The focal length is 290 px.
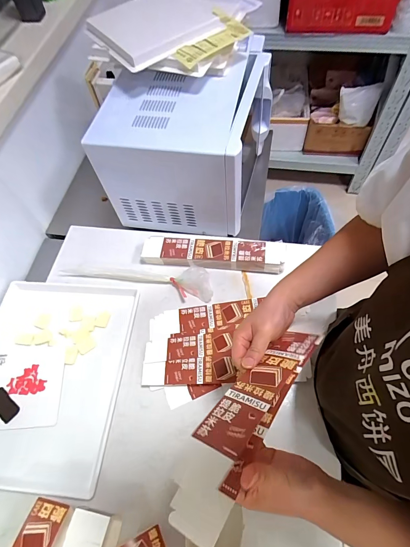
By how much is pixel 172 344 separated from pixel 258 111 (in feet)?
2.158

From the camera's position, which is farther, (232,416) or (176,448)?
(176,448)

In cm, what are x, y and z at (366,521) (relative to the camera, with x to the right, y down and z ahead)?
(16.7, 25.7, 26.2)

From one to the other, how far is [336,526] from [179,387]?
1.229 ft

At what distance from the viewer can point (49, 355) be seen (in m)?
0.651

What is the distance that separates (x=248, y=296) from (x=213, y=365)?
18.8 cm

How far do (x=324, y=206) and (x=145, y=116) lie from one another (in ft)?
2.648

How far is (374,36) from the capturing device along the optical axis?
1291mm

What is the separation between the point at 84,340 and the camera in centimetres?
66.6

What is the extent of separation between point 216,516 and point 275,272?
530mm

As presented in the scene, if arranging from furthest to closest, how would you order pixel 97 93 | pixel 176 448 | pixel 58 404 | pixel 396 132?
pixel 396 132
pixel 97 93
pixel 58 404
pixel 176 448

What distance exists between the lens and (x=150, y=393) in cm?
59.5

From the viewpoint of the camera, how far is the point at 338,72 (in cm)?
178.7

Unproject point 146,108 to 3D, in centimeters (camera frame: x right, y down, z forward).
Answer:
(-12.1, -34.3, 68.6)

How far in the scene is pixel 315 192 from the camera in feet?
4.037

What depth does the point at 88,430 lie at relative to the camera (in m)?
0.563

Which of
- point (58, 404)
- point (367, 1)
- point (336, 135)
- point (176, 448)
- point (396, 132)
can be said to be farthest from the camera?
point (336, 135)

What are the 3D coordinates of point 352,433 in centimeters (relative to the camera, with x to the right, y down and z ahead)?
(18.7, 20.3, 33.5)

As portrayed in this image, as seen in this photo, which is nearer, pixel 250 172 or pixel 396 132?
pixel 250 172

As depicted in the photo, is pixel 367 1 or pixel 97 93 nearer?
pixel 97 93

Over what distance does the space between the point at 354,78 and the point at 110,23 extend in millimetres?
1612

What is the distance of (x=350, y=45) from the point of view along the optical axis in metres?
1.320

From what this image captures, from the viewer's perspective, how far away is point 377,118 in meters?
1.561
